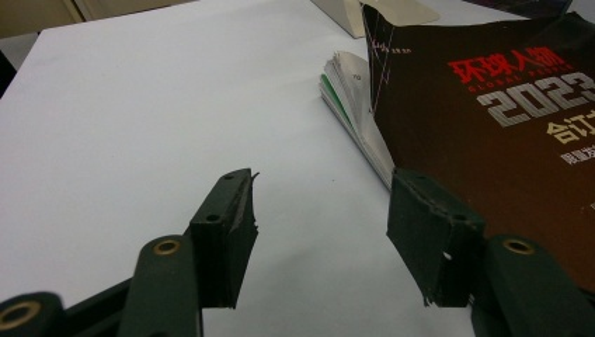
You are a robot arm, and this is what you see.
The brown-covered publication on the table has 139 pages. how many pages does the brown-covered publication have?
139 pages
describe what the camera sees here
A dark two-jaw gripper is open over a white tabletop, with a brown-covered magazine lying on the right.
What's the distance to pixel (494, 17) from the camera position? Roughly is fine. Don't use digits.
twenty-five centimetres
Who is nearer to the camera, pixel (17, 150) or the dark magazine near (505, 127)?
the dark magazine near (505, 127)
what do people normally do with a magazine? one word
Reading
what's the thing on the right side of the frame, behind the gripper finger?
It's a brown magazine with red and white lettering on its cover.
